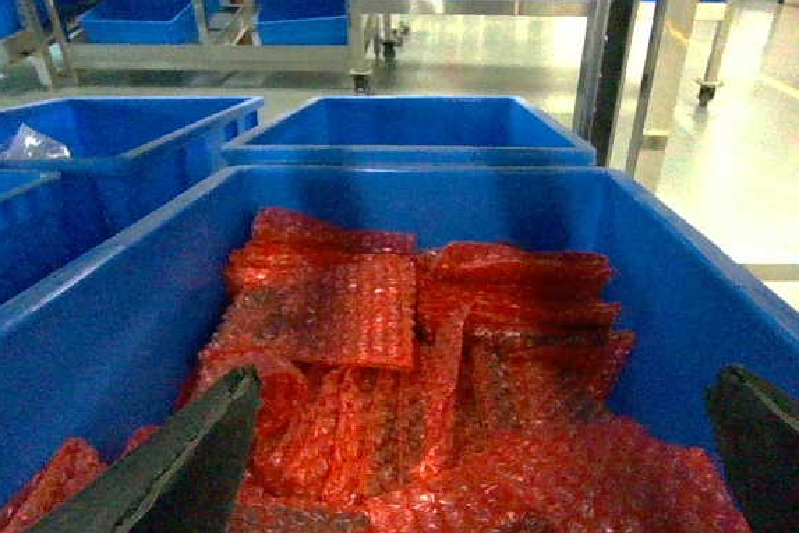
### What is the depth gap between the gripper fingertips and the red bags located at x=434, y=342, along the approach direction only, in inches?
8.4 inches.

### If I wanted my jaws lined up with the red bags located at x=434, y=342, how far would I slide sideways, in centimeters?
1.0 centimeters left.

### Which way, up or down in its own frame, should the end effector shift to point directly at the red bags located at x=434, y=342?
Down.

